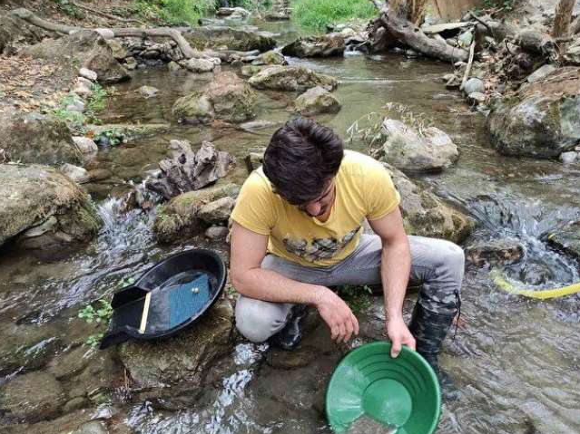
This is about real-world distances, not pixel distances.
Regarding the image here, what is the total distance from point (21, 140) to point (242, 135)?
2562mm

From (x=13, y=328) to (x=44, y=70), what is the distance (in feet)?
21.5

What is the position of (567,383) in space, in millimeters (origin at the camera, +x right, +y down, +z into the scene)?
(1423, 857, 2211)

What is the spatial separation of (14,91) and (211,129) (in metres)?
3.06

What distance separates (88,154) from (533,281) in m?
4.65

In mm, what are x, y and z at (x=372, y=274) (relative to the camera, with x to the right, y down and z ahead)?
(425, 300, 2228)

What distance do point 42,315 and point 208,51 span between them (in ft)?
33.1

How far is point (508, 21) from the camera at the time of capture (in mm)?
10994

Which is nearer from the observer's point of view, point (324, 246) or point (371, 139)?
point (324, 246)

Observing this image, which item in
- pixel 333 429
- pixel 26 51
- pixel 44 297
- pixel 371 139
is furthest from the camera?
pixel 26 51

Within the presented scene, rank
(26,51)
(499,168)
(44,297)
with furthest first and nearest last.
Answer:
1. (26,51)
2. (499,168)
3. (44,297)

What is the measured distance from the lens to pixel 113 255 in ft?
11.3

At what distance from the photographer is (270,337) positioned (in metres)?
2.41

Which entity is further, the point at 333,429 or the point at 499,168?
the point at 499,168

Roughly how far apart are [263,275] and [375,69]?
894 centimetres

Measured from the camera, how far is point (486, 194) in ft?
13.4

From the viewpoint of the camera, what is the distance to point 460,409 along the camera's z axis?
2089 mm

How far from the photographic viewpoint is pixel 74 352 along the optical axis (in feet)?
7.94

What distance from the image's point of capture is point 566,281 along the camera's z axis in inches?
122

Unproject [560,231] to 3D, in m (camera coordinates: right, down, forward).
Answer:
(2.15, 0.12, 3.47)

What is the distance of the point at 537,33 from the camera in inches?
270

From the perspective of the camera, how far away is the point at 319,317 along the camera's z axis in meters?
2.63

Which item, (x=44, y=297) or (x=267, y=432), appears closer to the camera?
(x=267, y=432)
